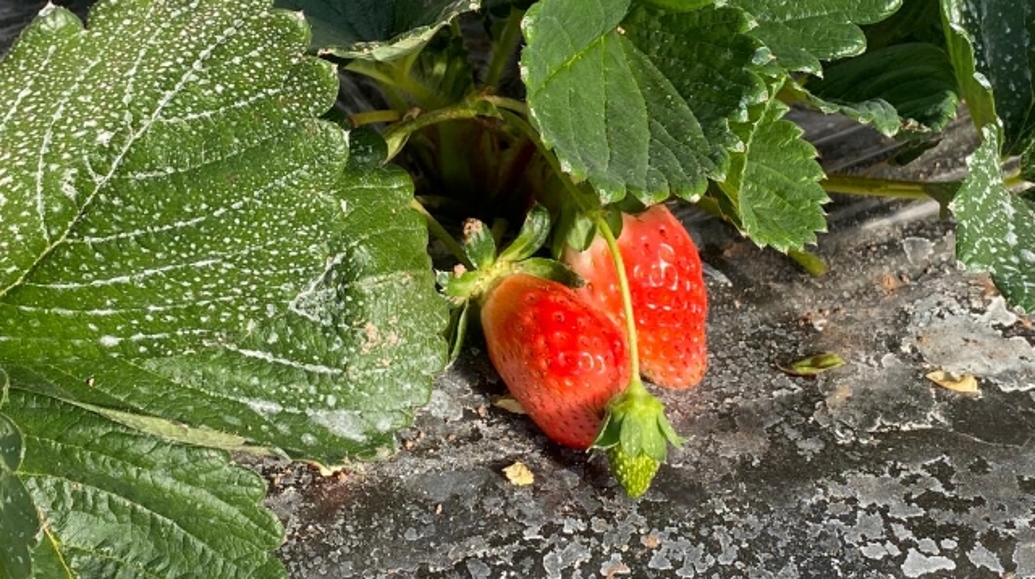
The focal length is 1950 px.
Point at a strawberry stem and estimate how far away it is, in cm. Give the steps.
Position in the image: (623, 300)
Edge pixels: (602, 217), (644, 390)
Apparent size = √((644 − 602)² + (390 − 217)²) = 178 px
Physical size ≈ 4.1 cm
Depth = focal length × physical size / apparent size = 1950 × 4.1 / 178 = 44.9 cm
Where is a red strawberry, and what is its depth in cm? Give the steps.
Position in the image: (654, 293)
Edge pixels: (623, 215), (692, 385)
Apparent size = √((692 − 623)² + (385 − 215)²) = 183 px
Physical size ≈ 4.4 cm
Depth = focal length × physical size / apparent size = 1950 × 4.4 / 183 = 46.9 cm
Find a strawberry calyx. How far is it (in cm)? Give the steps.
Position in the image: (495, 267)
Edge pixels: (450, 303), (550, 225)
Apparent size = √((550 − 450)² + (303 − 225)²) = 127 px
Physical size ≈ 3.0 cm
Depth = focal length × physical size / apparent size = 1950 × 3.0 / 127 = 46.1 cm
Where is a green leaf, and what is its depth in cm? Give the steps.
Position in the image: (896, 86)
Edge pixels: (809, 81), (958, 96)
Apparent size = √((958 − 809)² + (96 − 81)²) = 150 px
Physical size ≈ 3.5 cm
Depth = focal length × physical size / apparent size = 1950 × 3.5 / 150 = 45.5 cm
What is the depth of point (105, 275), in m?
0.378
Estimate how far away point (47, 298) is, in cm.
37.8
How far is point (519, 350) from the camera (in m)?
0.450
